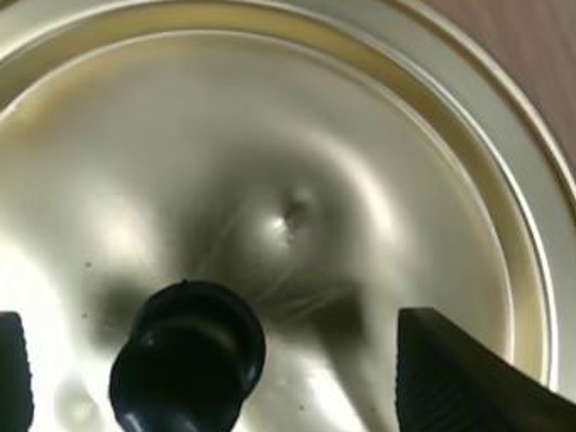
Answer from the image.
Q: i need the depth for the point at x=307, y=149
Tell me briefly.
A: Maybe 14.8 cm.
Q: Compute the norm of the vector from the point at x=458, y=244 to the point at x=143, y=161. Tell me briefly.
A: About 7.4 cm, straight-line.
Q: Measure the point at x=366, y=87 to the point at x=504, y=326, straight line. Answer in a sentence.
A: It's about 6.2 cm.
